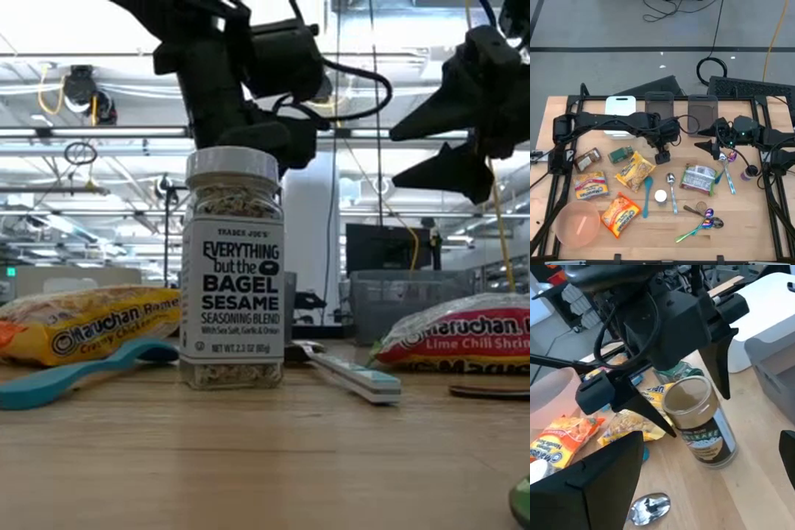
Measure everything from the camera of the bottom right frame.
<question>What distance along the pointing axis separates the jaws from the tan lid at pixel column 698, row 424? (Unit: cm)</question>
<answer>Something like 12.4 centimeters.</answer>
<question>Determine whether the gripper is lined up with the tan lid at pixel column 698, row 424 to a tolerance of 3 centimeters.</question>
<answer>No</answer>
